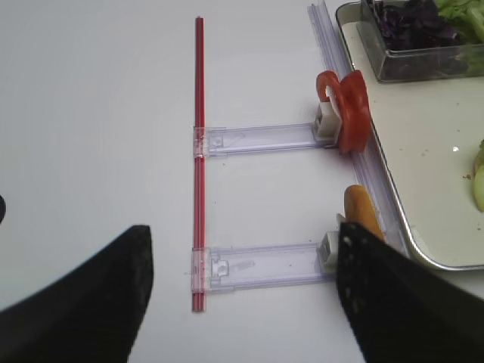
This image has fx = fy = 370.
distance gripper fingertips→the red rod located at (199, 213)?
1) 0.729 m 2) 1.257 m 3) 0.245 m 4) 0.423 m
3
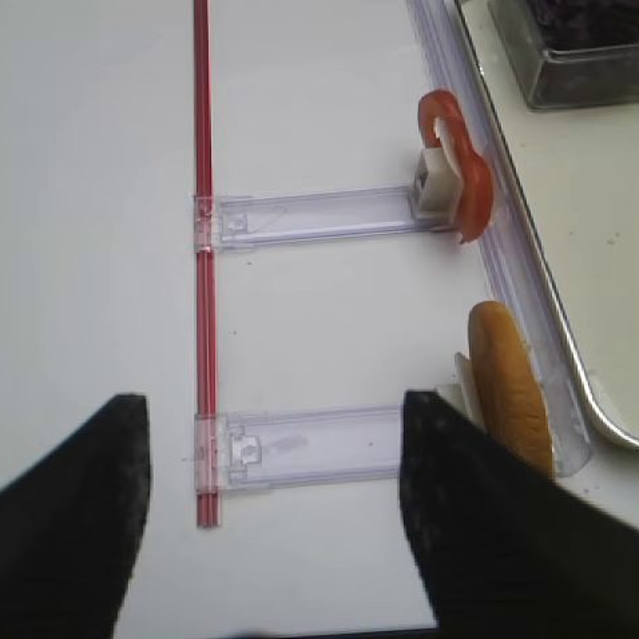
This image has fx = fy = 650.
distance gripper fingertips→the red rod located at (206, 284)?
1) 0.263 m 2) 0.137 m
1
